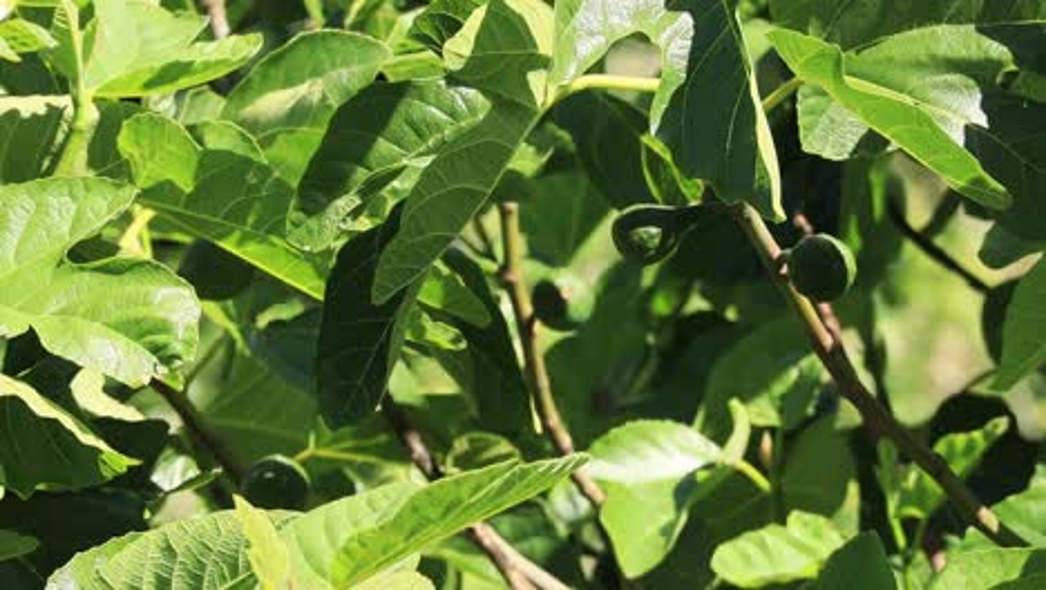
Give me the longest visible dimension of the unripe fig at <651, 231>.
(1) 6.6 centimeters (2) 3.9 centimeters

(2) 3.9 centimeters

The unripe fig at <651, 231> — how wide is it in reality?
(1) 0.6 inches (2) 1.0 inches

(2) 1.0 inches

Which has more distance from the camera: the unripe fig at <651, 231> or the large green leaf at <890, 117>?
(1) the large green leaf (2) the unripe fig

(2) the unripe fig

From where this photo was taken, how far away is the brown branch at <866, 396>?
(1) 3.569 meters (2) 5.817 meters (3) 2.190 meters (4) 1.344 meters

(4) 1.344 meters

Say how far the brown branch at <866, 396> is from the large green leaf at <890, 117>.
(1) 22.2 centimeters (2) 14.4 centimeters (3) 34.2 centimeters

(1) 22.2 centimeters

